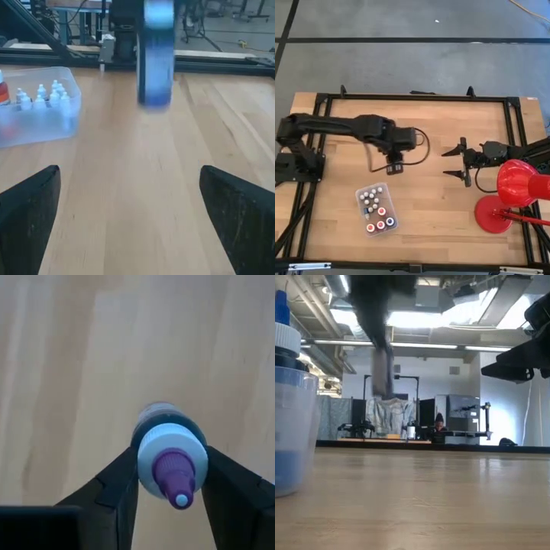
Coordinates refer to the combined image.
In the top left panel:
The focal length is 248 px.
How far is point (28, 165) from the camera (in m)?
0.32
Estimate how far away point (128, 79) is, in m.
0.56
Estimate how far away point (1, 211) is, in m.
0.07
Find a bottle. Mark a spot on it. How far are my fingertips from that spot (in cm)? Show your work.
Where the fingertips would meet: at (135, 179), depth ~ 10.9 cm
Bottle: at (156, 52), depth ~ 21.7 cm
Ahead = object depth - fingertip depth = 21.7 - 10.9 = 10.8 cm
Right of the fingertips ~ 2.9 cm
Down from the fingertips ~ -9.3 cm
Straight-line distance = sqrt(ahead**2 + right**2 + down**2) = sqrt(10.8**2 + 2.9**2 + (-9.3)**2) = 14.5 cm
